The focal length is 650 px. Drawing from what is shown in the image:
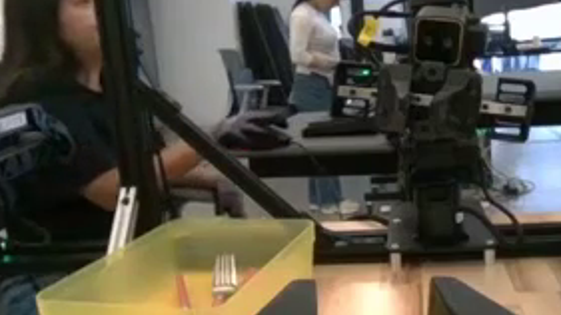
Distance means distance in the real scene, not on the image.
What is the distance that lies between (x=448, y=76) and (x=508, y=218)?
1.180ft

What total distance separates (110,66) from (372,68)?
31.8cm

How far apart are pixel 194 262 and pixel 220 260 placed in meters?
0.042

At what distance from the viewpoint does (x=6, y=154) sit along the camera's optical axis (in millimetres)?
751

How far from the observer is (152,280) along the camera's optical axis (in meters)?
0.731

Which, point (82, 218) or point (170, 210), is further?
point (82, 218)

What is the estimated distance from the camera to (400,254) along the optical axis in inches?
28.87

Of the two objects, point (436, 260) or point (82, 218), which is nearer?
point (436, 260)

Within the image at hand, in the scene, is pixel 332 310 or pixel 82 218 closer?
pixel 332 310

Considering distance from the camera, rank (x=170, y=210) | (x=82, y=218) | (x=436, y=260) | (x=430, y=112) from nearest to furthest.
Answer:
(x=430, y=112), (x=436, y=260), (x=170, y=210), (x=82, y=218)

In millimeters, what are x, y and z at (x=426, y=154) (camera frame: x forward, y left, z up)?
(726, -166, 3)

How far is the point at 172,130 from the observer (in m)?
0.776

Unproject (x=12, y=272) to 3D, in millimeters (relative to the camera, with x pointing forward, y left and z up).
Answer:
(847, 343, -149)

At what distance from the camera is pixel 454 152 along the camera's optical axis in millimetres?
725

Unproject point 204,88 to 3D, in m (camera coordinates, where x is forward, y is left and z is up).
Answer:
(5.197, 0.588, 0.537)

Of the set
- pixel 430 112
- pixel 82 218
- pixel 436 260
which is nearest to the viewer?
pixel 430 112

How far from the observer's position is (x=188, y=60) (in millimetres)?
5244

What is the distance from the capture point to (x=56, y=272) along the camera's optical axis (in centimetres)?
83.6

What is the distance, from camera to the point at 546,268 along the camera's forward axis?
26.93 inches

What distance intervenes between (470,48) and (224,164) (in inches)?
12.39

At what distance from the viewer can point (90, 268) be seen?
649 millimetres

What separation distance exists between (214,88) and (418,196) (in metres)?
4.484

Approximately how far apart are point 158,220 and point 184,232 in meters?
0.039
